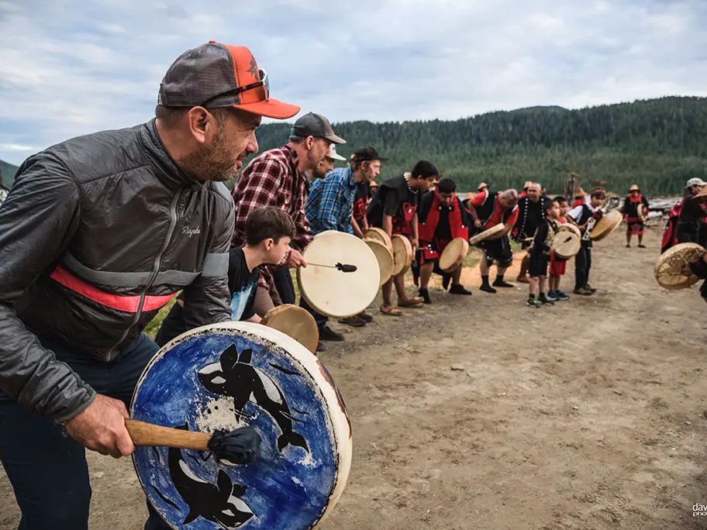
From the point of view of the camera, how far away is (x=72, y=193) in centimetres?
142

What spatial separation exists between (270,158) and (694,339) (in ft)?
18.9

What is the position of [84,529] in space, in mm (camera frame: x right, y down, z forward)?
(-917, 904, 1744)

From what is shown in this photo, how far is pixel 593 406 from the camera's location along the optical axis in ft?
14.5

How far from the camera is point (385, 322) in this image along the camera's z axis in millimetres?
7148

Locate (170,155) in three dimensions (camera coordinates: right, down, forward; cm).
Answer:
(-58, -35, 163)

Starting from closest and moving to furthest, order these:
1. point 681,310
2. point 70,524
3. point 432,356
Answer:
point 70,524
point 432,356
point 681,310

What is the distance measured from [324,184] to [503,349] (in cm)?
289

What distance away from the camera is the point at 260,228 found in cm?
358

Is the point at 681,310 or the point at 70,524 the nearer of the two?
the point at 70,524

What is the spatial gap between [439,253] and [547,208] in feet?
6.95

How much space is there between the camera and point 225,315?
214 centimetres

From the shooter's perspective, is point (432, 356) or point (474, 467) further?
point (432, 356)

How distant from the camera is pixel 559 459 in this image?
352 cm

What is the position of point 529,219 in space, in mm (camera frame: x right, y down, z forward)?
(3252, -840, 9461)

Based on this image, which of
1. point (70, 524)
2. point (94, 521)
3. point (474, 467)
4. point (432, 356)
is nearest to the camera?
point (70, 524)

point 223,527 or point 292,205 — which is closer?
point 223,527

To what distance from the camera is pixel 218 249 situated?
6.68ft

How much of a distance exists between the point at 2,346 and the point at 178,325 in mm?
1566

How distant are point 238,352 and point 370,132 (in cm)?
5962

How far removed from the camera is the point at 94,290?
5.28 feet

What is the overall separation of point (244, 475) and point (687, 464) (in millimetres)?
3211

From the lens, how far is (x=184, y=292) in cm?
207
